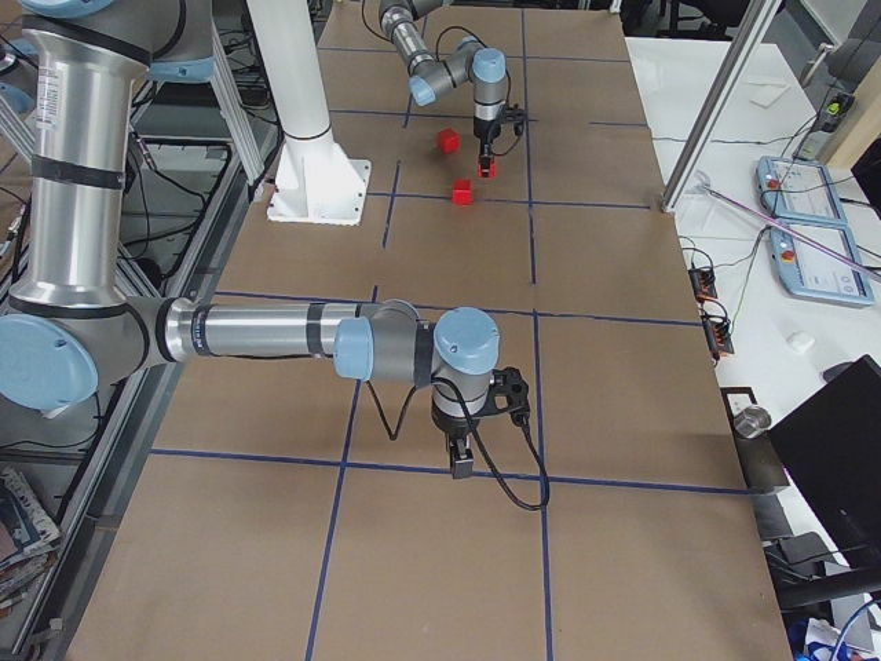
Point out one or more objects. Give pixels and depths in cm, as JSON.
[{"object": "black monitor", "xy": [828, 446], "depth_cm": 86.1}, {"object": "metal cup", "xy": [749, 423], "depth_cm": 108.5}, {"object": "aluminium profile post", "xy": [755, 21], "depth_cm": 102.0}, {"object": "black power strip orange", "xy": [702, 280], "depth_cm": 138.7}]
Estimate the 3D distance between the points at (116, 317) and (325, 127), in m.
0.830
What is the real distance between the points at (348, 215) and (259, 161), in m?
0.290
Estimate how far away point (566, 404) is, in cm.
110.0
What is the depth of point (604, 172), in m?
1.547
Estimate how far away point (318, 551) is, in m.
0.931
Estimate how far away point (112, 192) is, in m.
0.583
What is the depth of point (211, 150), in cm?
279.3
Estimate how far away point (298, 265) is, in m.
1.326
